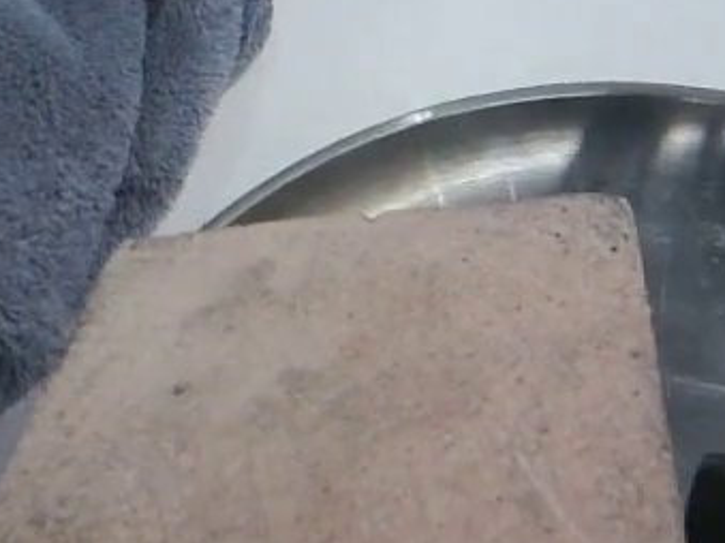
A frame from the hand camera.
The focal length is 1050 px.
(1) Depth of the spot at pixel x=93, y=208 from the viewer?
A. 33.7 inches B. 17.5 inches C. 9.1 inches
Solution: C
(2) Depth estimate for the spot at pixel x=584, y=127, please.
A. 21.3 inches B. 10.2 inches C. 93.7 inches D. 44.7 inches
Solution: B
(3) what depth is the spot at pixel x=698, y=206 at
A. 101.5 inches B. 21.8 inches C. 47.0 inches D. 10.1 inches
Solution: D
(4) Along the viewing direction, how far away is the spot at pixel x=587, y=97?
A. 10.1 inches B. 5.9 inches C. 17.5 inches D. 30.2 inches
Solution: A
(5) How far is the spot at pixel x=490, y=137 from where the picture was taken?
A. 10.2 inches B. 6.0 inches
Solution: A
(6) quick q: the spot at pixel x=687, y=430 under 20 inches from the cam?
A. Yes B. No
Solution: A
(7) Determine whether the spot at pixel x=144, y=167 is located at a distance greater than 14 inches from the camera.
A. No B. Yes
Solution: A
